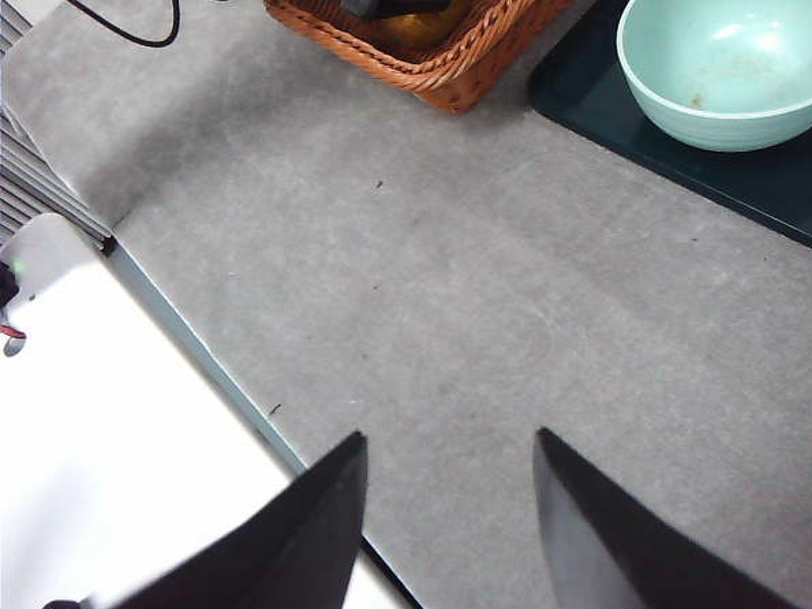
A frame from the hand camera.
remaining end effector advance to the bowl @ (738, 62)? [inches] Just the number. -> 10.8
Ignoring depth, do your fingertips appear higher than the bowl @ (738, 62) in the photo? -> no
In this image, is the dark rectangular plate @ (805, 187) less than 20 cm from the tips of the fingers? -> no
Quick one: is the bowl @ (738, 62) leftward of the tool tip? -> no
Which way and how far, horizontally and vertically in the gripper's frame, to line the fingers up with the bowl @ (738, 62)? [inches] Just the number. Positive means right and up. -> (6.5, 2.9)
